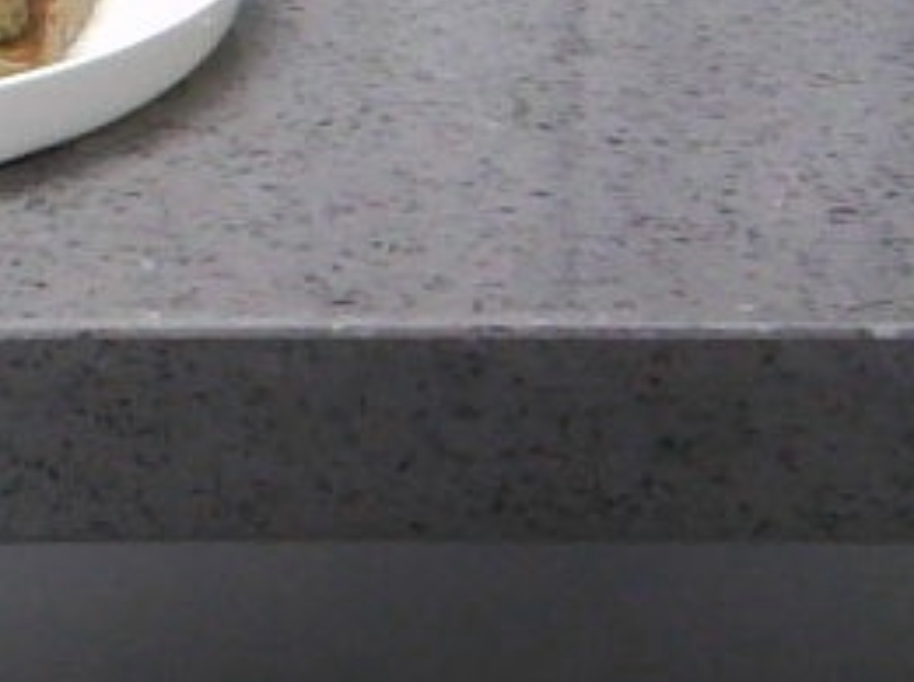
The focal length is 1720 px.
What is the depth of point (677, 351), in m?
0.260
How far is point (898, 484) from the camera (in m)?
0.269
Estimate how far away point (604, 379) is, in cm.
26.1
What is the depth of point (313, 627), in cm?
30.5
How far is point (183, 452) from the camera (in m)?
0.267
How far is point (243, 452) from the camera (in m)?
0.267
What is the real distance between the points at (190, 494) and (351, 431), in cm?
2.8
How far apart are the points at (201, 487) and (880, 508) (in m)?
0.107
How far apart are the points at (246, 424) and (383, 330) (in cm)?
2.6
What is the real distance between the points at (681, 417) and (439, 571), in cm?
6.0
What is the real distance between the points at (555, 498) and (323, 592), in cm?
5.4
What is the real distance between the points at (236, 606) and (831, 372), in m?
0.111
